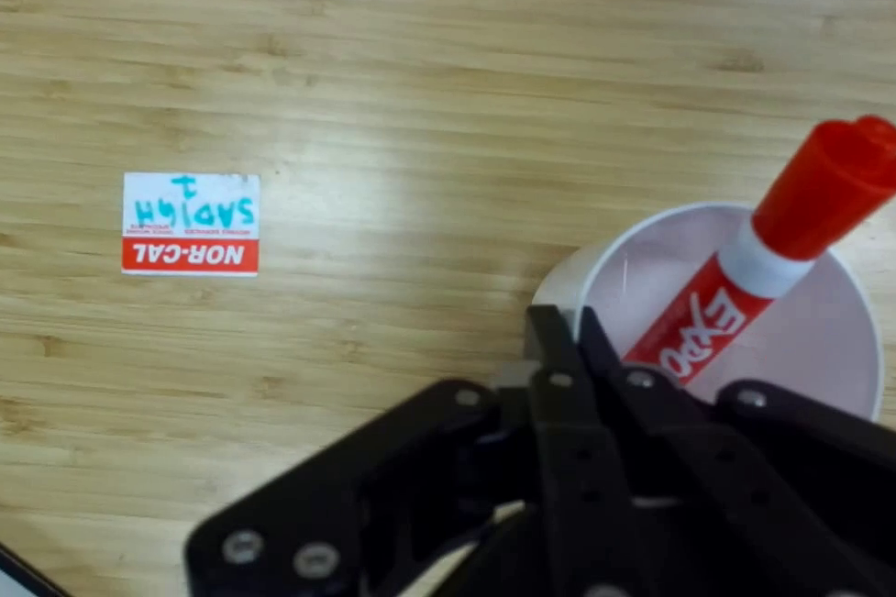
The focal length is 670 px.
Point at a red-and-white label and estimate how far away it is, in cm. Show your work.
Pixel: (192, 224)
Opposite edges: (123, 223), (259, 225)
Apparent size = sqrt((259 - 123)^2 + (225 - 223)^2) = 136 px
Actual size: about 5.0 cm
Distance = focal length * actual size / apparent size = 670 * 5.0 / 136 = 24.6 cm
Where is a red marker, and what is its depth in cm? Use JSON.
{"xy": [704, 316], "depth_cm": 15.8}
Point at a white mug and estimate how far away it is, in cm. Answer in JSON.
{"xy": [824, 336], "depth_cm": 18.8}
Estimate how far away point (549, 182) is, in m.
0.255
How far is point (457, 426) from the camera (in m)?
0.112
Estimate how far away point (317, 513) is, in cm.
9.1
